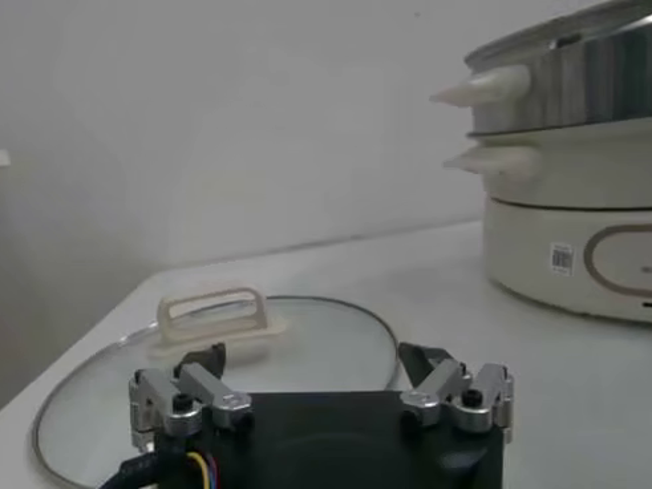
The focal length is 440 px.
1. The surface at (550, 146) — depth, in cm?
Close to 33.8 cm.
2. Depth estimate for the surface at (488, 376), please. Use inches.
The surface at (488, 376) sits about 7.0 in away.
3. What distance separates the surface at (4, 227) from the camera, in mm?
Approximately 658 mm.
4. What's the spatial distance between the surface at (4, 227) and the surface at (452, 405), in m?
About 0.756 m, straight-line.
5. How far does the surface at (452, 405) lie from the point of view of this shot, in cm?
Roughly 16.0 cm.
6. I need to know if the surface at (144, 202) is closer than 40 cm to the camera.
No.
